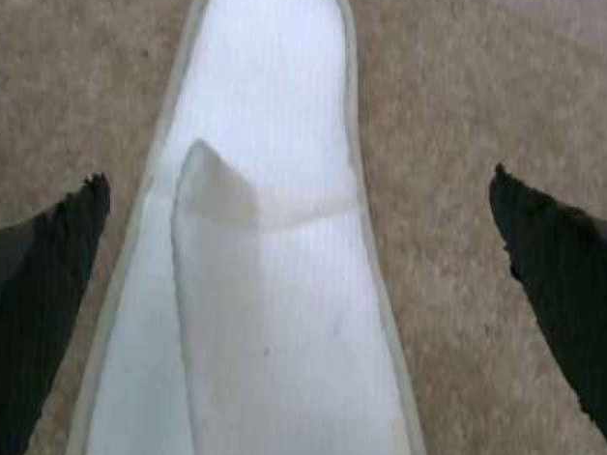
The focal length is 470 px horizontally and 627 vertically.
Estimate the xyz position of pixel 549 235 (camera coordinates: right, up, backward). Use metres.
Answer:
(0.053, -0.001, -0.106)

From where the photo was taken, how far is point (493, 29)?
0.276 meters

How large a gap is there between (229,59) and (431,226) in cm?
11.1

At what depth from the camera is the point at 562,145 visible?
9.58 inches

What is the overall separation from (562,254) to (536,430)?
98 mm

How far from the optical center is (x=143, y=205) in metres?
0.195

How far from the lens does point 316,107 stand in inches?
8.62

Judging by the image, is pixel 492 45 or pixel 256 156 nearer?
pixel 256 156

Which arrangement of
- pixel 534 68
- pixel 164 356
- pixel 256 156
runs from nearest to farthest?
pixel 164 356
pixel 256 156
pixel 534 68

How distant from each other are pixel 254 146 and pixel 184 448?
0.324ft

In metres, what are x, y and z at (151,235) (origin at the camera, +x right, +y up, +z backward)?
(-0.062, -0.002, -0.186)

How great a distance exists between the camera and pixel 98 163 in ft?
0.669

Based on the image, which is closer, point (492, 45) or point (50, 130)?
point (50, 130)

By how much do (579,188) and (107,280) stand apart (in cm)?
21.6

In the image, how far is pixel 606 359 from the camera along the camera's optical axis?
3.66 inches

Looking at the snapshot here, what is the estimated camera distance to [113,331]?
17.1cm

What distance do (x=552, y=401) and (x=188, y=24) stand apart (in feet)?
0.696

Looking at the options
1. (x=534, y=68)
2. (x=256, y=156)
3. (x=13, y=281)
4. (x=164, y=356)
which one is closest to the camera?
(x=13, y=281)

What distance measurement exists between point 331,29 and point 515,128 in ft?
0.329

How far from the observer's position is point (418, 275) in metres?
0.202

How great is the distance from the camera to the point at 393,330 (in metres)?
0.182

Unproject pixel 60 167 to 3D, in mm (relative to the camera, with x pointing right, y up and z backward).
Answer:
(-109, 20, -201)

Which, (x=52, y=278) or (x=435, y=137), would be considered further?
(x=435, y=137)
